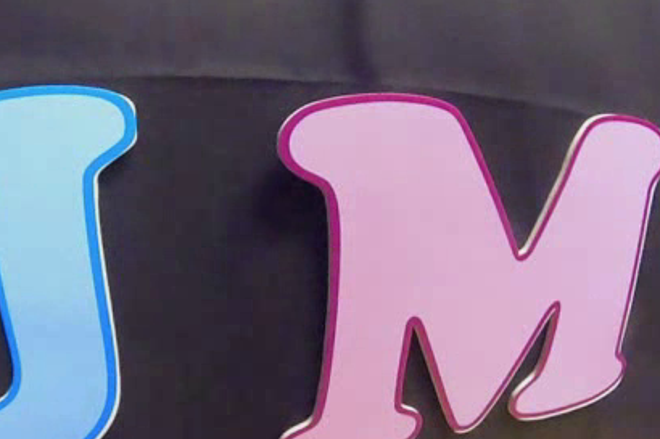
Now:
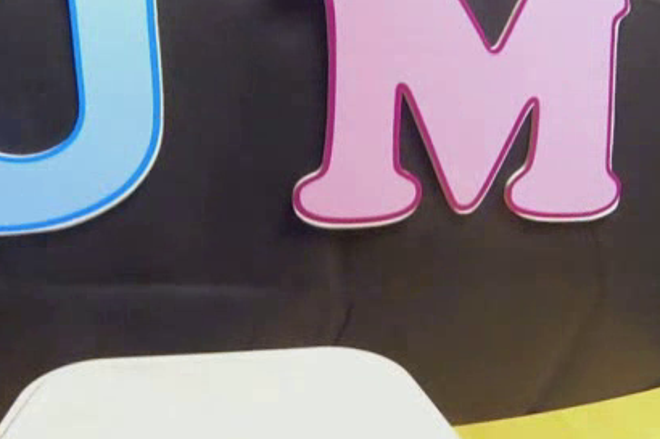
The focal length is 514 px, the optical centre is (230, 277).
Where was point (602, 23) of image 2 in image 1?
[639, 192]
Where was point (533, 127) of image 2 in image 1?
[550, 333]
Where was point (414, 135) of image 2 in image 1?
[420, 367]
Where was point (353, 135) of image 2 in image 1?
[351, 380]
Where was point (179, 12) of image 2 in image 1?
[130, 226]
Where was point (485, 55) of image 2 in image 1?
[511, 263]
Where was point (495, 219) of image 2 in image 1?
[494, 426]
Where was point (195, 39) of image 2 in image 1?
[154, 271]
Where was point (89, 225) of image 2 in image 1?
out of view
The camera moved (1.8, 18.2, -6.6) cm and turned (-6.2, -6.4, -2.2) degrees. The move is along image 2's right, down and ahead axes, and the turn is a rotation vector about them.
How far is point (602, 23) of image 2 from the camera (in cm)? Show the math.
Match in image 1: (639, 192)
Lens distortion: too large to triangulate
Depth ≈ 35.0 cm
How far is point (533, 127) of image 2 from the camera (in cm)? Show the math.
Match in image 1: (550, 333)
Lens distortion: too large to triangulate
Depth ≈ 40.5 cm
